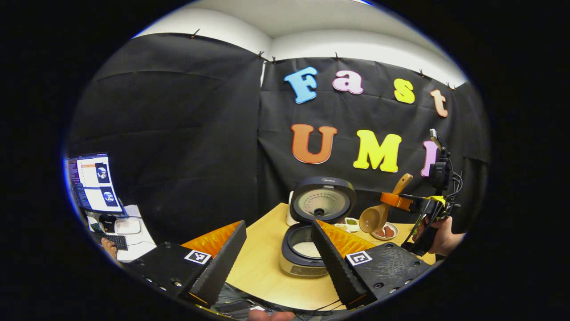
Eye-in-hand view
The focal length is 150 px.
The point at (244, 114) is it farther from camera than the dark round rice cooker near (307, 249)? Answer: yes
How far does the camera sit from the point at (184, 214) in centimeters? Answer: roughly 66.2 cm
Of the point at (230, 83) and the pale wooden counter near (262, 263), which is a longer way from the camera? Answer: the point at (230, 83)
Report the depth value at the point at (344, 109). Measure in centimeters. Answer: roughly 84.1 cm
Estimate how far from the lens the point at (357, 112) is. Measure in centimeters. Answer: roughly 80.2 cm
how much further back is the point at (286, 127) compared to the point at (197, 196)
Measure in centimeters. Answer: roughly 28.6 cm
